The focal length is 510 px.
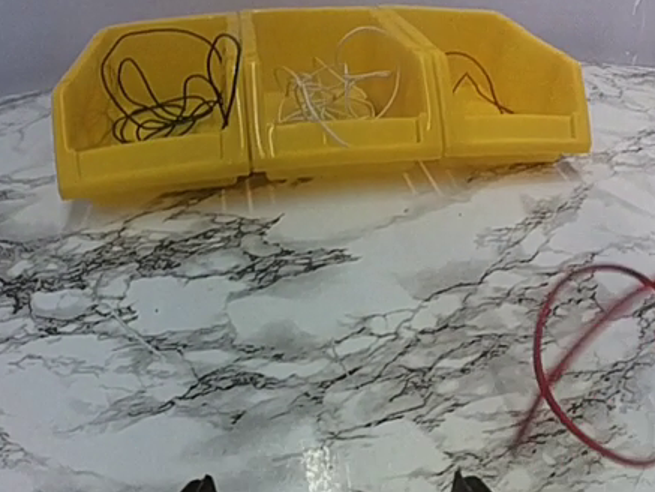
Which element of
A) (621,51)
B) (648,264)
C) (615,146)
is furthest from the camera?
(621,51)

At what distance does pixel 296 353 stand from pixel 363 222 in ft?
0.34

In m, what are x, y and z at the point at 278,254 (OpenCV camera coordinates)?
(-0.027, 0.005, 0.280)

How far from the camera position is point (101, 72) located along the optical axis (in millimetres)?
336

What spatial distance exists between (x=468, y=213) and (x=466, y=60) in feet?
0.69

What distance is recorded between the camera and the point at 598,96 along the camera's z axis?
1.574 ft

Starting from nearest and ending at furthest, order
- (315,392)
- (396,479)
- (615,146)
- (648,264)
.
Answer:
(396,479)
(315,392)
(648,264)
(615,146)

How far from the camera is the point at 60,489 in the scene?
0.557 feet

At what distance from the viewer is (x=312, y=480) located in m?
0.18

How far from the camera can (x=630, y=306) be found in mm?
250

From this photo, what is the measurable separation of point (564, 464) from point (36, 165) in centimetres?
40.3

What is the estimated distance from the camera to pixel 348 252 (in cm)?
28.2

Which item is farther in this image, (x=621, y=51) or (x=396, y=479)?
(x=621, y=51)

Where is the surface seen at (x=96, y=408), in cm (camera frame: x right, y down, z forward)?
(-10.2, 7.2, 20.1)

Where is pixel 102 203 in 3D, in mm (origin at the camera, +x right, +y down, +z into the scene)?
(-150, -28, 315)

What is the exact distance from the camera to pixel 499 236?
295mm

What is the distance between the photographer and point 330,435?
197 millimetres

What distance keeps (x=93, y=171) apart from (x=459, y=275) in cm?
22.1

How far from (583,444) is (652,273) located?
140 millimetres

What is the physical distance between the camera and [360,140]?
30.4 centimetres

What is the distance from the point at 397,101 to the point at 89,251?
0.772 ft

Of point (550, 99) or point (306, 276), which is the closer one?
point (306, 276)

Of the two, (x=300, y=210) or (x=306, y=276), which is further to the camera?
(x=300, y=210)
